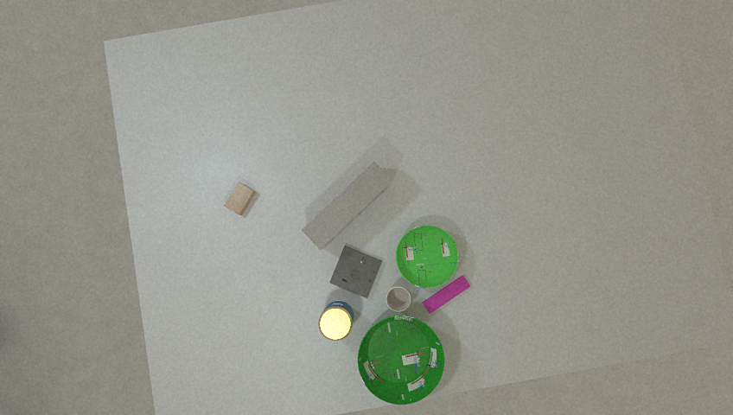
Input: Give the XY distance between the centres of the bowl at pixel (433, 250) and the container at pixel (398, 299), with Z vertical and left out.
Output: 118mm
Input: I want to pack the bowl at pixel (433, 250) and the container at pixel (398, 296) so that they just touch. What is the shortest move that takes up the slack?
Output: 17mm
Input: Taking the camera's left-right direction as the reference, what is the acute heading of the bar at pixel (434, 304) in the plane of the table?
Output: 34°
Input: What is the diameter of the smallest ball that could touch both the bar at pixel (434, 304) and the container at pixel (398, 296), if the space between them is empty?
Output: 37mm
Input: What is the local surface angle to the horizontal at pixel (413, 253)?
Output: 0°
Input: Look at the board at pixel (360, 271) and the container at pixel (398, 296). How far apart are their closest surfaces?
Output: 39mm
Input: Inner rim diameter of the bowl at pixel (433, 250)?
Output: 143mm
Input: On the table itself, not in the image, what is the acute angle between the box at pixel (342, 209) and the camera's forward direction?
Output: 48°
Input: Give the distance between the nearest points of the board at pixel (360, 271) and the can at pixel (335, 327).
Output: 29mm
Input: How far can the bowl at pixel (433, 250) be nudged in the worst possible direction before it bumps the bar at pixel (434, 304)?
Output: 24mm
